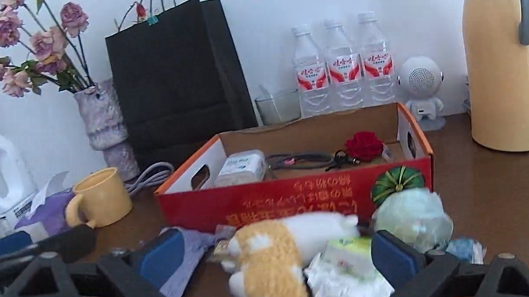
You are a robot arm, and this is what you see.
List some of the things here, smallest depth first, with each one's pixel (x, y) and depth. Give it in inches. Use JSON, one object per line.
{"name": "crumpled plastic bag", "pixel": [417, 217], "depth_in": 10.0}
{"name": "red cardboard box", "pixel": [188, 199], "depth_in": 14.8}
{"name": "white plastic container", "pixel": [250, 166], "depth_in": 18.8}
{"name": "red rose", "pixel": [365, 146], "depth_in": 19.0}
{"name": "yellow mug", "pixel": [102, 197], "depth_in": 19.4}
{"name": "white robot figurine", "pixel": [420, 76], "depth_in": 20.5}
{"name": "clear plastic water bottle", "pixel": [378, 72], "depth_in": 21.6}
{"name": "clear plastic water bottle", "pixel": [343, 56], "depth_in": 21.9}
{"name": "clear plastic water bottle", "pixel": [309, 62], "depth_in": 22.7}
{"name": "marbled flower vase", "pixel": [100, 112], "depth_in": 25.2}

